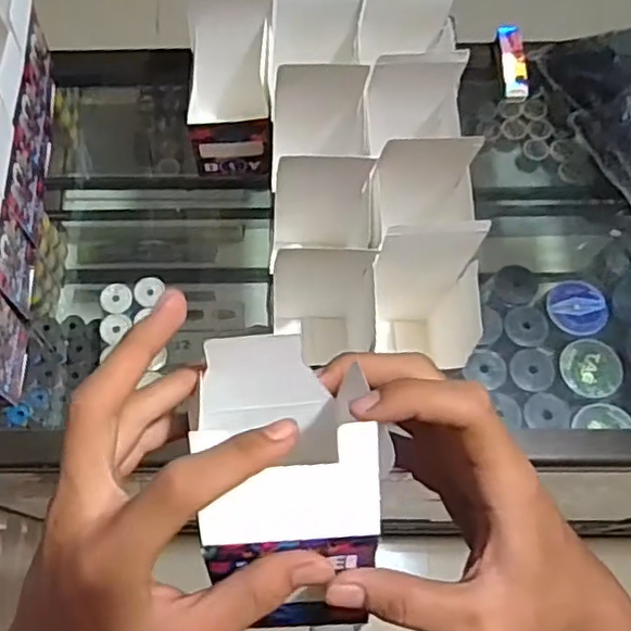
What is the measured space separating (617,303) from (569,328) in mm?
63

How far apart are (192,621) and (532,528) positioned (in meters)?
0.142

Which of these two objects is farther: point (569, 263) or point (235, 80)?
point (569, 263)

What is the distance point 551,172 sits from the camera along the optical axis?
1.333 metres

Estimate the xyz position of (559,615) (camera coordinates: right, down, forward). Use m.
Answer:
(0.098, 0.125, 0.285)

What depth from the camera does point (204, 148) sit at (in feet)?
1.989

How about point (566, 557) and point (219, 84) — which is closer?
point (566, 557)

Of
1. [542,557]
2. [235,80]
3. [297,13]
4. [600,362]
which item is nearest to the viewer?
[542,557]

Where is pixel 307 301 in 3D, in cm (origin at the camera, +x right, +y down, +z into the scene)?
(-1.1, -1.1, 59.8)

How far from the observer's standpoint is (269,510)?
0.833 feet

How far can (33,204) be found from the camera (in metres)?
0.592

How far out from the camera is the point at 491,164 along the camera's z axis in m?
1.366

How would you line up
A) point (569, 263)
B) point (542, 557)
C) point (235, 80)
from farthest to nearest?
point (569, 263) → point (235, 80) → point (542, 557)

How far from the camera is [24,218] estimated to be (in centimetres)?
57.1

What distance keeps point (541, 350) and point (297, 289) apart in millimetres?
393

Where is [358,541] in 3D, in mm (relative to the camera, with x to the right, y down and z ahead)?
(15, 90, 263)

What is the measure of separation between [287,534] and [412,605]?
0.059 metres

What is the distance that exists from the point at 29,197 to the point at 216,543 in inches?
17.55

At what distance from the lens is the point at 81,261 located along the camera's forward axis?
1212 mm

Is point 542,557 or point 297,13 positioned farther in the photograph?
point 297,13

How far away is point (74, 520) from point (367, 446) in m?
0.113

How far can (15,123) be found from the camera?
1.829 feet

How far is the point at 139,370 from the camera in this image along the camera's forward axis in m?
0.245
